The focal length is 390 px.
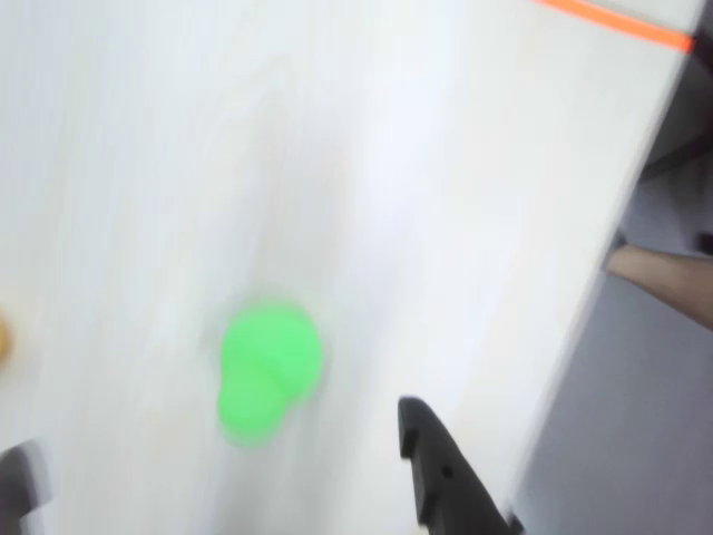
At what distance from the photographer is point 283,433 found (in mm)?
217

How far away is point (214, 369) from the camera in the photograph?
21.4cm

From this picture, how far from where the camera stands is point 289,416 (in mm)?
218

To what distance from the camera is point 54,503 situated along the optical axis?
0.678ft
